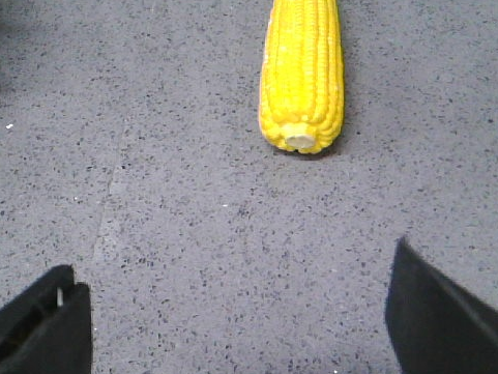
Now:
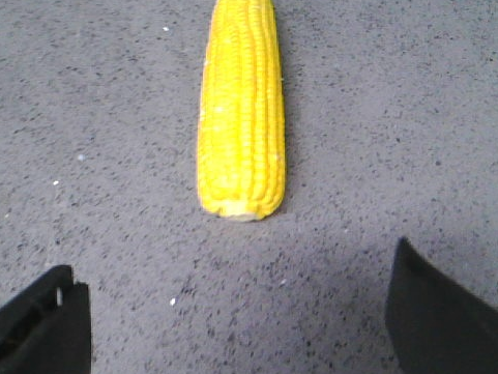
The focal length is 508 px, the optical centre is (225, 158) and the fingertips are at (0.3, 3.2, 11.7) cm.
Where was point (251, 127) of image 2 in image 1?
[313, 60]
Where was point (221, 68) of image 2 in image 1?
[285, 19]
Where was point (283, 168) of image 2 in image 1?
[341, 101]
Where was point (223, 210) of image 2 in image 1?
[282, 137]
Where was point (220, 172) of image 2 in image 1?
[282, 95]
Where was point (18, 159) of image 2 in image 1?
[92, 100]
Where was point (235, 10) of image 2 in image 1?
out of view
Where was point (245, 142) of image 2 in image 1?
[308, 72]
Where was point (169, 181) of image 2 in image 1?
[229, 124]
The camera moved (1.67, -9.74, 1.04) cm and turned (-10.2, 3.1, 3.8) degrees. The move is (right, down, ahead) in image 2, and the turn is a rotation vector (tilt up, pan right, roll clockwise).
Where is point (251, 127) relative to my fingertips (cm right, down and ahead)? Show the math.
In image 1: (313, 60)
Lens distortion: small
Corrected for the turn = (313, 60) rotated by (10.2, -3.1, -3.8) degrees = (279, -42)
Shift in y = -42 - 127 = -169 px
Pixels from centre = -42 - 158 = -200 px
Depth = (focal length * move down - pixels from centre * move ahead) / shift = (508 * (-9.74) - (-200) * 1.04) / (-169) = (-4947.92 - (-208)) / (-169) = -4739.92 / (-169) = 28.0 cm
Right of the camera = (x - centre x) * depth / focal length = (251 - 225) * 28.0 / 508 = 1.4 cm
Down from the camera = (y - centre y) * depth / focal length = (127 - 158) * 28.0 / 508 = -1.7 cm
Offset = (right, down, depth) - fingertips = (1.4, -1.7, 28.0) - (0.3, 3.2, 11.7) = (1.1, -4.9, 16.3) cm
Would the fingertips close on that exact spot? no
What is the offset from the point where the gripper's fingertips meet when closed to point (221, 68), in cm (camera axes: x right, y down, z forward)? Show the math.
In image 1: (285, 19)
Lens distortion: small
Corrected for the turn = (285, 19) rotated by (10.2, -3.1, -3.8) degrees = (247, -86)
Shift in y = -86 - 68 = -154 px
Pixels from centre = -86 - 158 = -244 px
Depth = (focal length * move down - pixels from centre * move ahead) / shift = (508 * (-9.74) - (-244) * 1.04) / (-154) = (-4947.92 - (-253.76)) / (-154) = -4694.16 / (-154) = 30.5 cm
Right of the camera = (x - centre x) * depth / focal length = (221 - 225) * 30.5 / 508 = -0.2 cm
Down from the camera = (y - centre y) * depth / focal length = (68 - 158) * 30.5 / 508 = -5.4 cm
Offset = (right, down, depth) - fingertips = (-0.2, -5.4, 30.5) - (0.3, 3.2, 11.7) = (-0.5, -8.6, 18.8) cm
Would the fingertips close on that exact spot? no
